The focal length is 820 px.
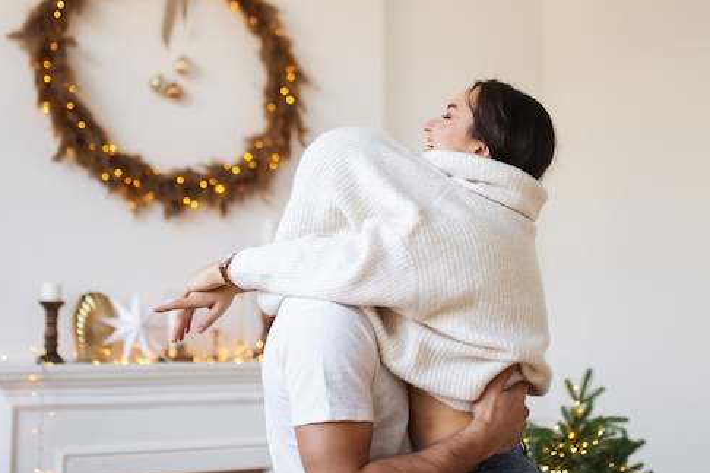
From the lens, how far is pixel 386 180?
1016 millimetres

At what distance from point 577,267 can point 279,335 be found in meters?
2.91

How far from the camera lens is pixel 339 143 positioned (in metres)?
1.04

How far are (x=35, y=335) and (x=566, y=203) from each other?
2.34m

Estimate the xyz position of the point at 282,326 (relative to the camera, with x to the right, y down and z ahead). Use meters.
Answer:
(-0.09, 0.11, 1.02)

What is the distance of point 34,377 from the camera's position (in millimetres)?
2608

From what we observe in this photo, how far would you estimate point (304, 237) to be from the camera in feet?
3.40

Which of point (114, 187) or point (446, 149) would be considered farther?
point (114, 187)

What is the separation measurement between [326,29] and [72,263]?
143cm

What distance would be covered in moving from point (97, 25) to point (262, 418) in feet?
5.24

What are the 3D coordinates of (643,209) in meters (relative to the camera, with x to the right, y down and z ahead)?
(1.18, -0.11, 3.34)

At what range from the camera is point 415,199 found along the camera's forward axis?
1.01 meters

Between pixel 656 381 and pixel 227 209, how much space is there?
71.7 inches

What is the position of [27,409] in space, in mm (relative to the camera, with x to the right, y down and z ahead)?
(-1045, 552, 2622)

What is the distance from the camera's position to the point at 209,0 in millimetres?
3334

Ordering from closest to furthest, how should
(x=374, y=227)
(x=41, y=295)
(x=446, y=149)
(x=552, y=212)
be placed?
(x=374, y=227) < (x=446, y=149) < (x=41, y=295) < (x=552, y=212)

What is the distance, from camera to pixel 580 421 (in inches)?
93.7

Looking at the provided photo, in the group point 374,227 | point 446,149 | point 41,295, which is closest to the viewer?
point 374,227

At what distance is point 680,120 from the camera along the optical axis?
10.5 feet

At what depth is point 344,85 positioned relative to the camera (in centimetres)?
352

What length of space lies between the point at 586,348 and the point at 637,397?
1.21 ft

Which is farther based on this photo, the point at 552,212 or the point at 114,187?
the point at 552,212

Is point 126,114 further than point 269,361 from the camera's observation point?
Yes
